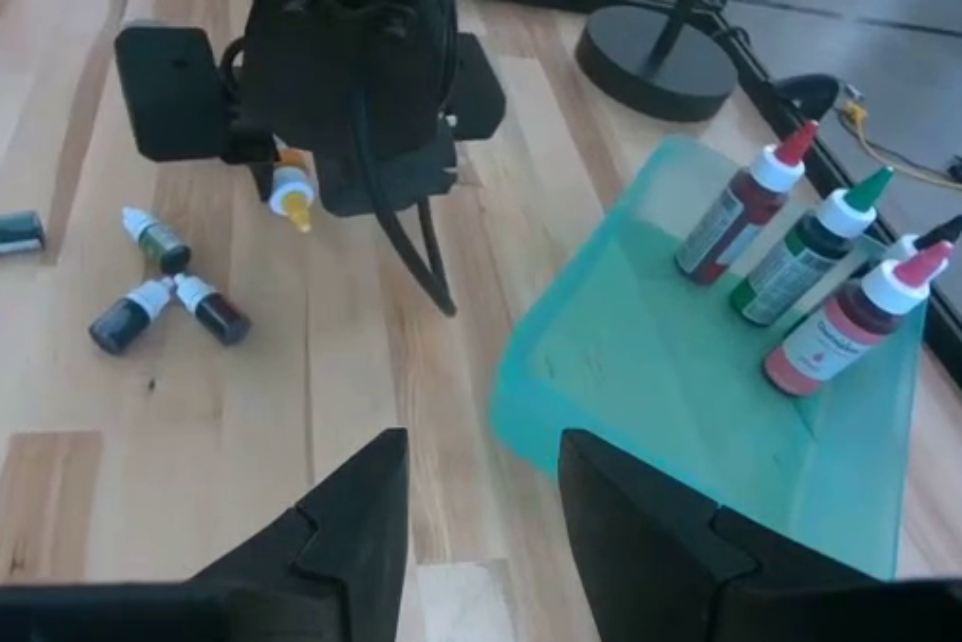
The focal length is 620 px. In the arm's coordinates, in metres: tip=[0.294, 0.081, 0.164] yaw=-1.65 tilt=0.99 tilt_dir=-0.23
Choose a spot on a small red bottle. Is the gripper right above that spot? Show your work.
Small red bottle: at (748, 206)
Where the gripper would land: (354, 640)
Offset right in the image ~ 0.218 m
Offset up in the image ~ 0.241 m
Image right, in the arm's axes = (cos(yaw), sin(yaw)) = (cos(-1.65), sin(-1.65)) = (-0.079, -0.997)
Image up, in the arm's axes = (-sin(yaw), cos(yaw)) = (0.997, -0.079)
Move = offset right * image right + offset up * image up = 0.218 * (-0.079, -0.997) + 0.241 * (0.997, -0.079) = (0.223, -0.236) m
Goal = tip + move = (0.294, 0.081) + (0.223, -0.236) = (0.517, -0.155) m
Length of the move = sqrt(0.223**2 + (-0.236)**2) = 0.325 m
Lined up (within 0.02 m)? 0.325 >= 0.02, so no
